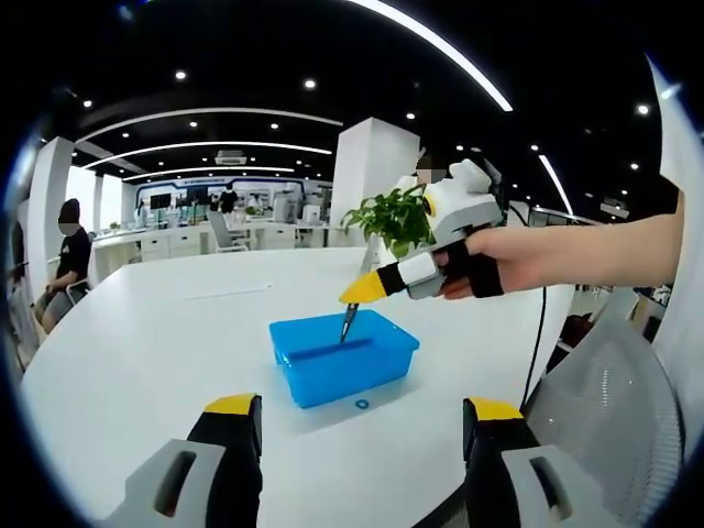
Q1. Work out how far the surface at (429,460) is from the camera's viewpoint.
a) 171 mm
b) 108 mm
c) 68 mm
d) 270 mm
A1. a)

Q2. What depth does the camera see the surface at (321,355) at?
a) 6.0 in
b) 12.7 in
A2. b)

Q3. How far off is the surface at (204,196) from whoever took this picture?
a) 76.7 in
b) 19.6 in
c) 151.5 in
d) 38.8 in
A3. c)

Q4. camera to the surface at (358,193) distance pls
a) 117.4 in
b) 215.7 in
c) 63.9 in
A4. a)

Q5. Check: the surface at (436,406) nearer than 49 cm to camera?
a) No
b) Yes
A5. b)

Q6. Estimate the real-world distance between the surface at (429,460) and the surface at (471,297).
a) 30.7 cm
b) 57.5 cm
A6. b)

